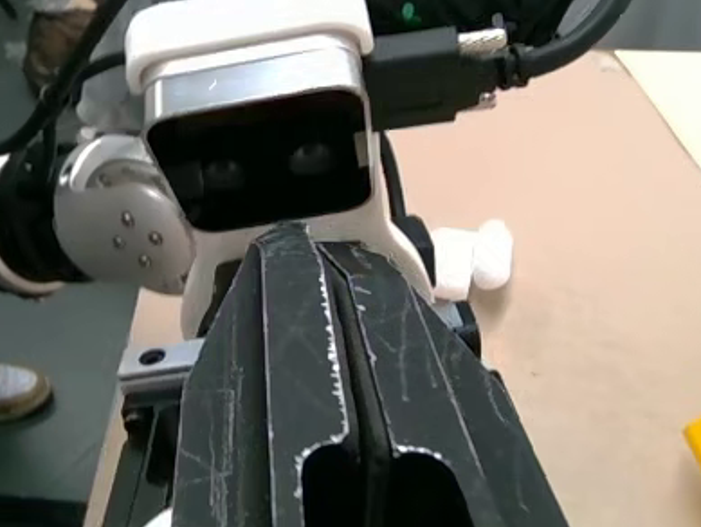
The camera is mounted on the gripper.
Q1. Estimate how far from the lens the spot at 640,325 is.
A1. around 41.8cm

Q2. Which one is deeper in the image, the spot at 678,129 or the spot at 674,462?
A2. the spot at 678,129

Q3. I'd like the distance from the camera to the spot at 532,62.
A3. around 14.4cm

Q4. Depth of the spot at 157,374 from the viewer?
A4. around 20.4cm

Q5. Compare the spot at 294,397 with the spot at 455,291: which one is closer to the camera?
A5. the spot at 294,397

